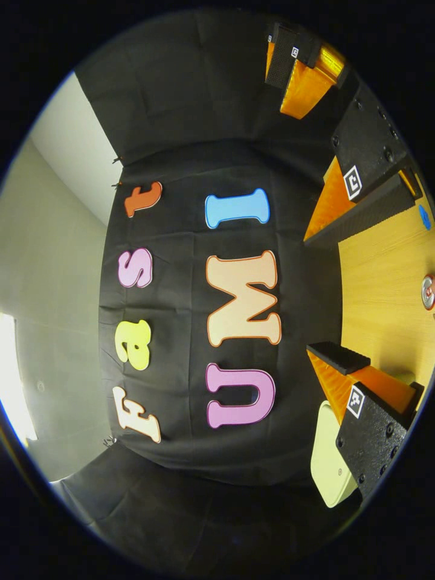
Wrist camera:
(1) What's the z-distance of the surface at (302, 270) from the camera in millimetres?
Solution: 683 millimetres
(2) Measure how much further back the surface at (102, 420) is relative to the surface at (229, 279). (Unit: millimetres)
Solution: 865 millimetres
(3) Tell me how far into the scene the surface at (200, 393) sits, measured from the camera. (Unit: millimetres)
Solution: 702 millimetres
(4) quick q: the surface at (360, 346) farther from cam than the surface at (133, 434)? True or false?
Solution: false
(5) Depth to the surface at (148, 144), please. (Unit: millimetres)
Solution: 797 millimetres
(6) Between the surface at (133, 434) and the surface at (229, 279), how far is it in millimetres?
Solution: 1006 millimetres
